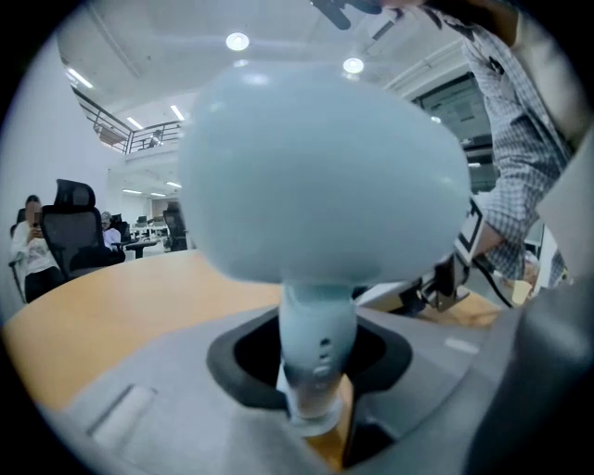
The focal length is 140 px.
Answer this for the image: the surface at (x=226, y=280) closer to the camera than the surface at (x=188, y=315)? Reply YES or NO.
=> NO
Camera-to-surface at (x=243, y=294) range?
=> About 0.246 m
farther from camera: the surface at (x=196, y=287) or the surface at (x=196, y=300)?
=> The surface at (x=196, y=287)
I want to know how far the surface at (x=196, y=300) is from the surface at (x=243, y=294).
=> About 0.088 m
